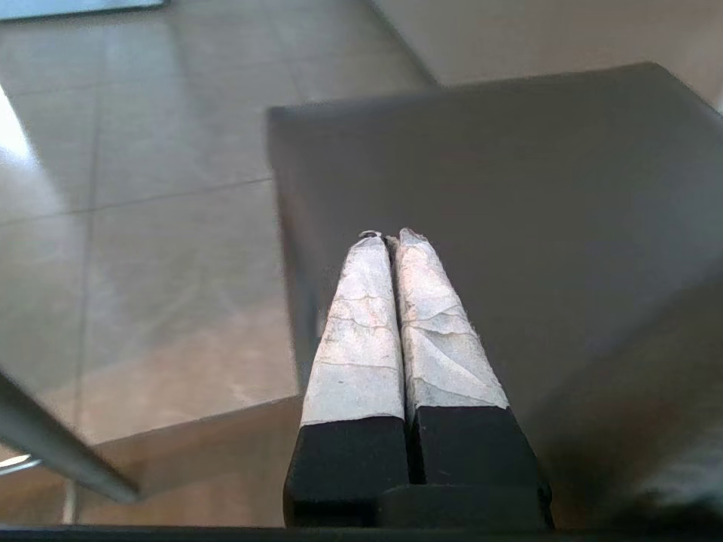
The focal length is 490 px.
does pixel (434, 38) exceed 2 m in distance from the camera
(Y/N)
N
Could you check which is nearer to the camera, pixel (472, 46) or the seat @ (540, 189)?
The seat @ (540, 189)
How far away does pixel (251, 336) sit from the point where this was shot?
91.1 cm
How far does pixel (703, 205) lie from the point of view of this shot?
35.3 cm
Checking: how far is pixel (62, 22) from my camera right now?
166.2 cm
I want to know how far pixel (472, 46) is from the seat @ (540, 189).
83.4 cm
